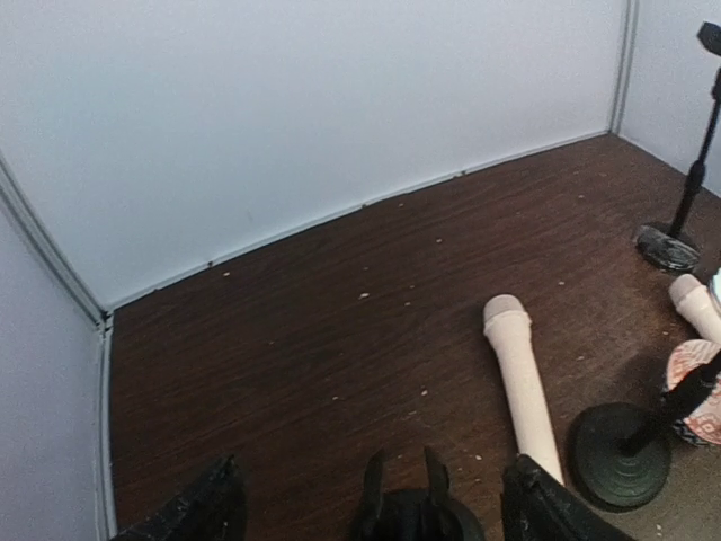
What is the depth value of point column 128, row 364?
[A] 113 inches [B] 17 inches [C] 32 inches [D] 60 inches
B
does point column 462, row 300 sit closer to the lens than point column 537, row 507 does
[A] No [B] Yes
A
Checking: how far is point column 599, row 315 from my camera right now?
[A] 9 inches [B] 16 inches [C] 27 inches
B
